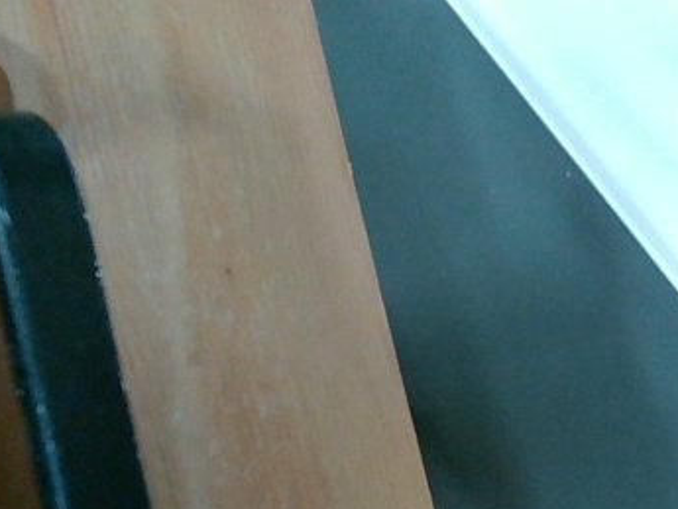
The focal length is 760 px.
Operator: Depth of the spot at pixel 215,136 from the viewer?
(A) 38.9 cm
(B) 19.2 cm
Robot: (B) 19.2 cm
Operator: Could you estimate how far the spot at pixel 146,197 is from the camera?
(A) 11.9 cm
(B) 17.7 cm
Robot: (B) 17.7 cm
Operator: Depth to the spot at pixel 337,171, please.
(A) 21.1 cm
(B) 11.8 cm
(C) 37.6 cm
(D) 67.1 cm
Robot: (A) 21.1 cm
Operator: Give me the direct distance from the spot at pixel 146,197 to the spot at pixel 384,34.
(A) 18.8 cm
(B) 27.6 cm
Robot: (B) 27.6 cm
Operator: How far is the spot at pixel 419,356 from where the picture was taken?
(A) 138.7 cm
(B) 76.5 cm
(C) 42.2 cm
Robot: (C) 42.2 cm
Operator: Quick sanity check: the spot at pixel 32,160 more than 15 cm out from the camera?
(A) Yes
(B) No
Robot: (B) No
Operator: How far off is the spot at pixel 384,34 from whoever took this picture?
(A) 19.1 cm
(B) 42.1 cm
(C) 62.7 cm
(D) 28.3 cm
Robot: (B) 42.1 cm
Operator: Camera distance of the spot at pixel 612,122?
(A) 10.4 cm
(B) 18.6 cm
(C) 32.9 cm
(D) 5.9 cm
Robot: (C) 32.9 cm
